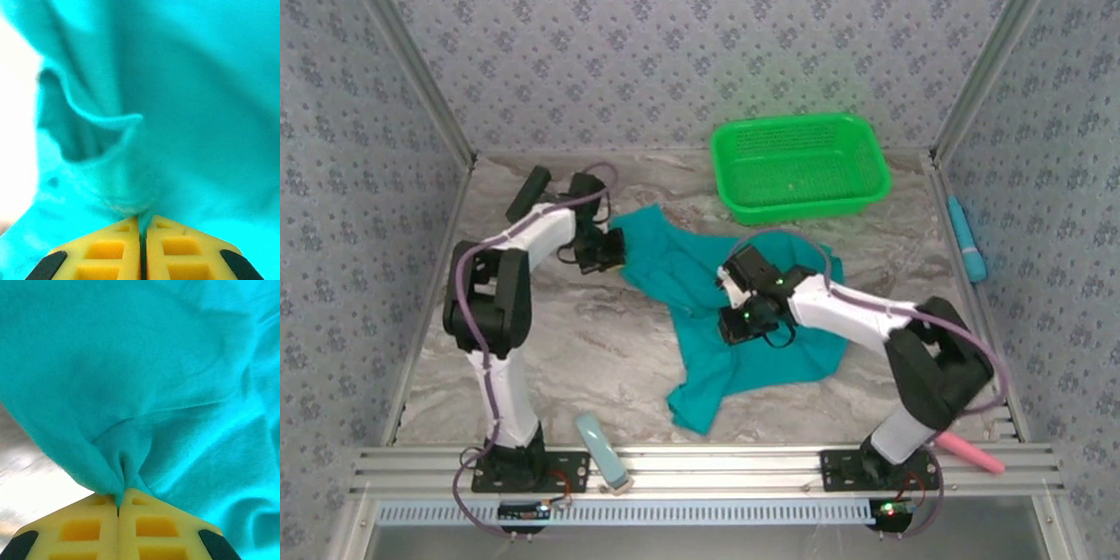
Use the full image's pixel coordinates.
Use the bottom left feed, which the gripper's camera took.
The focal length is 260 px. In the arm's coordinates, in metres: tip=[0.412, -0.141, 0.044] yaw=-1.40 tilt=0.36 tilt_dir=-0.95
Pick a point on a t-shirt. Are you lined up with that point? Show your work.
T-shirt: pixel (149, 381)
Where the gripper would land: (101, 475)
Offset right in the picture ≈ 0.023 m
Offset up in the picture ≈ 0.040 m
Picture right, in the arm's axes = (cos(yaw), sin(yaw)) = (cos(-1.40), sin(-1.40)) = (0.170, -0.985)
Picture up, in the arm's axes = (-sin(yaw), cos(yaw)) = (0.985, 0.170)
Move = offset right * picture right + offset up * picture up = 0.023 * (0.170, -0.985) + 0.040 * (0.985, 0.170) = (0.043, -0.016) m
Goal = tip + move = (0.412, -0.141) + (0.043, -0.016) = (0.455, -0.157) m
Distance to move = sqrt(0.043^2 + (-0.016)^2) = 0.046 m
Lined up (within 0.02 m)? 0.046 >= 0.02, so no
